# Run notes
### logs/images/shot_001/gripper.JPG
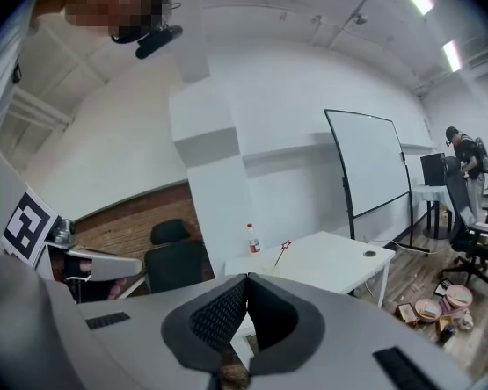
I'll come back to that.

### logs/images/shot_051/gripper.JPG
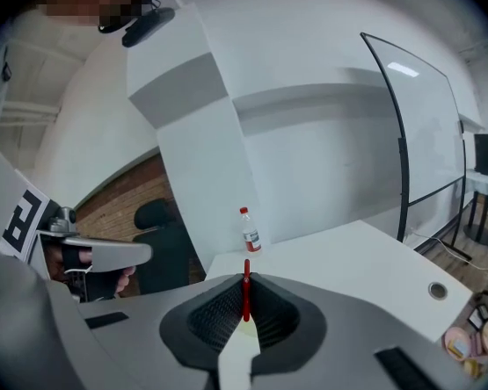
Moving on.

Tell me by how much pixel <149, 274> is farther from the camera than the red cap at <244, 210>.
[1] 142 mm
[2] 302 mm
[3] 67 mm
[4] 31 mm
[1] 142 mm
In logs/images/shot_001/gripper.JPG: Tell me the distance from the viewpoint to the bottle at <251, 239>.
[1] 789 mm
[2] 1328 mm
[1] 789 mm
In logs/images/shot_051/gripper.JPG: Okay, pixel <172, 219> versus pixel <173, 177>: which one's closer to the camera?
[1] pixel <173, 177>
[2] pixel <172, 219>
[1] pixel <173, 177>
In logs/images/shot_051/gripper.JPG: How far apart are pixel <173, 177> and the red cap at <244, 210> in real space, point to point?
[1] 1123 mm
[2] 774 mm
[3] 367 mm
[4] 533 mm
[3] 367 mm
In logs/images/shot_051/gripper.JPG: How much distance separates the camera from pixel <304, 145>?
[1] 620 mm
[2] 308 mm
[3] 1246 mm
[1] 620 mm
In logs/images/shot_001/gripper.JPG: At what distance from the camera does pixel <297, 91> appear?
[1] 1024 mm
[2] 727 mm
[1] 1024 mm
